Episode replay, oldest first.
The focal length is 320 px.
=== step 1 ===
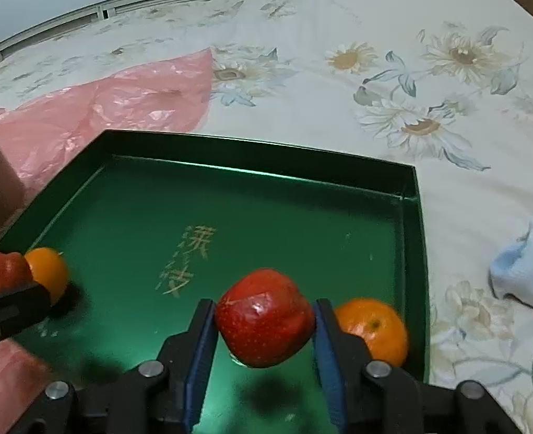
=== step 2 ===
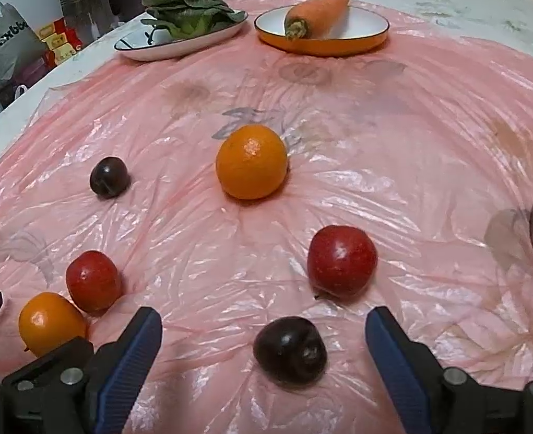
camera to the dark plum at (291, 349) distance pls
11.0 cm

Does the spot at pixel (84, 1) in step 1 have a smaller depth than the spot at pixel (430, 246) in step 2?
no

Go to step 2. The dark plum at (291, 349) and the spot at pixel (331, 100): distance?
19.5 cm

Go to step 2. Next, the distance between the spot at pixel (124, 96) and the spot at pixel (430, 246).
28.7 cm

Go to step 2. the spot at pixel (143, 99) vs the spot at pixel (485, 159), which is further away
the spot at pixel (143, 99)

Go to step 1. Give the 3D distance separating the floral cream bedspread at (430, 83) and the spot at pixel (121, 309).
44.6 cm

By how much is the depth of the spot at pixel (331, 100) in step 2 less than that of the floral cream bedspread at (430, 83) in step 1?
13.8 cm

